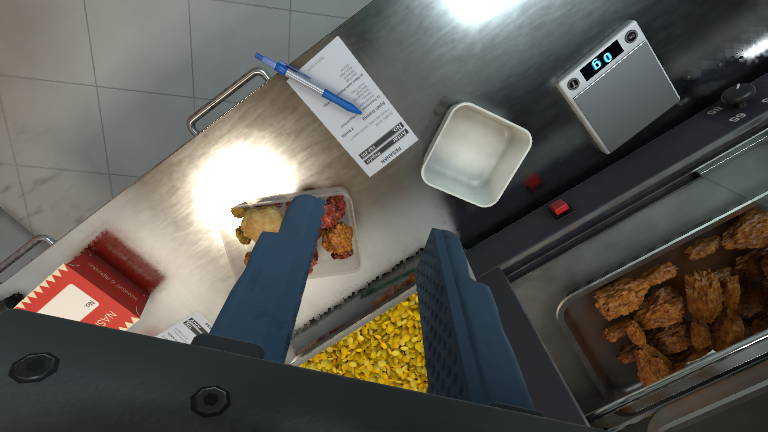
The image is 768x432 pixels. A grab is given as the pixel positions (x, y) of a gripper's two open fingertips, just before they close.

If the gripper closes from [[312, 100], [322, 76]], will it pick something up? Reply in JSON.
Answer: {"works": true}

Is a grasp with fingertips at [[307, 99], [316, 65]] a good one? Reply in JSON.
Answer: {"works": true}

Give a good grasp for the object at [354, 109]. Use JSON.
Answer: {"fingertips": [[306, 96], [319, 70]]}

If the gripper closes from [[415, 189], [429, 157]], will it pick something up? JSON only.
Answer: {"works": false, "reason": "off_balance"}

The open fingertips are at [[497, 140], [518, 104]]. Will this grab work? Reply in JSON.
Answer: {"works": true}

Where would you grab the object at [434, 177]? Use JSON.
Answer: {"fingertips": [[442, 199], [458, 168]]}

